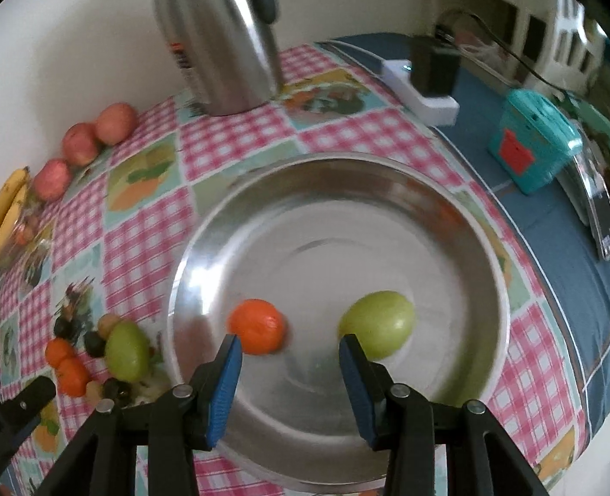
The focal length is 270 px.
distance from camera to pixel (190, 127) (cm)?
29.8 cm
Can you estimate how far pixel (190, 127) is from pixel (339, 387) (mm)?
334 mm
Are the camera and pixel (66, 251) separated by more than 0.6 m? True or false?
false
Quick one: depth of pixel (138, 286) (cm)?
20.8 cm
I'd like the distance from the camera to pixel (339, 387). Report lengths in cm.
15.6 cm
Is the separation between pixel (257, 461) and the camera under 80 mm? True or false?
false
